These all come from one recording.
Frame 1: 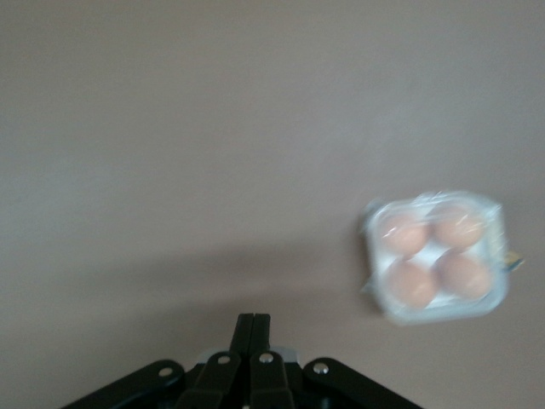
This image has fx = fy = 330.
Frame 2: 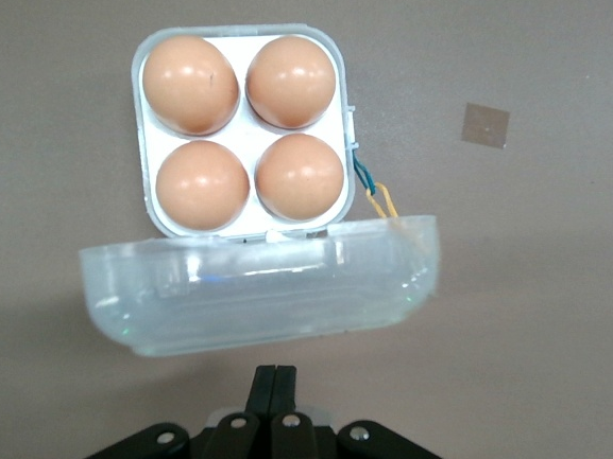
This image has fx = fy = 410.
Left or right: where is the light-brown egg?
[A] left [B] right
[A]
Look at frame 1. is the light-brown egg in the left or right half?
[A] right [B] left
[A]
